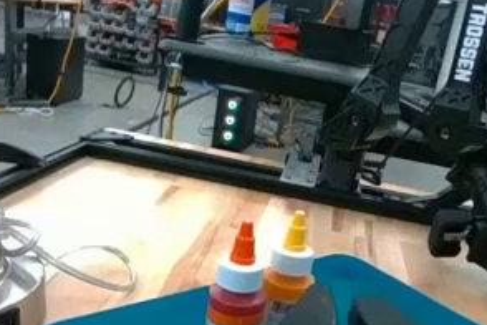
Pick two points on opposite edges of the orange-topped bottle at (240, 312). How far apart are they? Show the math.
Actual size ≈ 3.3 cm
Endpoints: (209, 309), (261, 315)
Apparent size = √((261 − 209)² + (315 − 309)²) = 52 px
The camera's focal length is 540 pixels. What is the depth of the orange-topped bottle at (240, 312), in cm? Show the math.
Distance = focal length × actual size ÷ apparent size = 540 × 3.3 ÷ 52 = 34.3 cm
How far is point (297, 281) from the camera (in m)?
0.364
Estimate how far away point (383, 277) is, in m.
0.428
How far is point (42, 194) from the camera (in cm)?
70.7
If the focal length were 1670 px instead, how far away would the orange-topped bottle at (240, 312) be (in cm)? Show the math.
Distance = focal length × actual size ÷ apparent size = 1670 × 3.3 ÷ 52 = 106.0 cm
